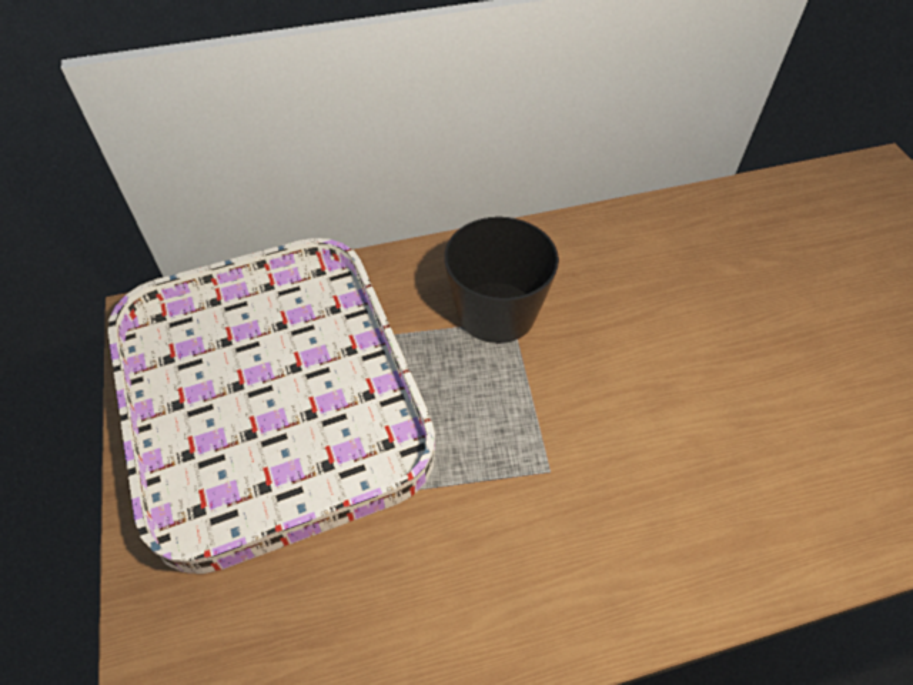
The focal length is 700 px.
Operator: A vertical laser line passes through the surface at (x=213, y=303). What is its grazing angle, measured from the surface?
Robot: 90 deg
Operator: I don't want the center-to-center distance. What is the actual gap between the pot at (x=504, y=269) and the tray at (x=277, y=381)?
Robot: 8.2 cm
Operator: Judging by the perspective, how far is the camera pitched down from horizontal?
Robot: 53 deg
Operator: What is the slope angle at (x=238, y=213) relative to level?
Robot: 90 deg
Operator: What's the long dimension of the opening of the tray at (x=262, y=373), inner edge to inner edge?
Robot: 35.5 cm
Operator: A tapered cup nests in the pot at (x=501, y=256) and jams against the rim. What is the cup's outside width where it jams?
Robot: 12.4 cm
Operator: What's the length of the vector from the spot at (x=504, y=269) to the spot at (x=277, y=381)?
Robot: 31.1 cm
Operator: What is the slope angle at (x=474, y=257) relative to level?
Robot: 81 deg
